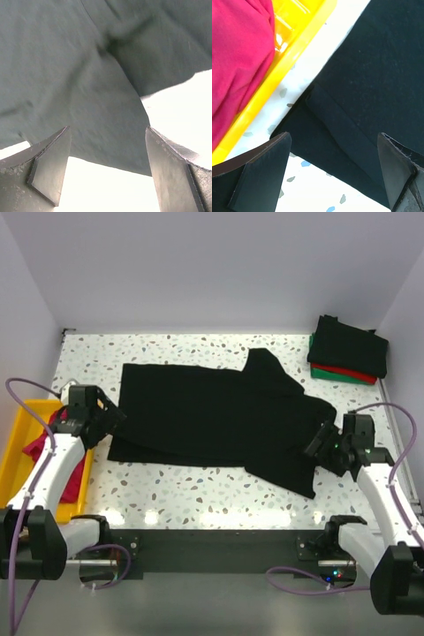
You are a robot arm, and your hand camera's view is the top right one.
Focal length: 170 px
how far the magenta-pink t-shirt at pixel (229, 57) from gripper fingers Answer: 0.114 metres
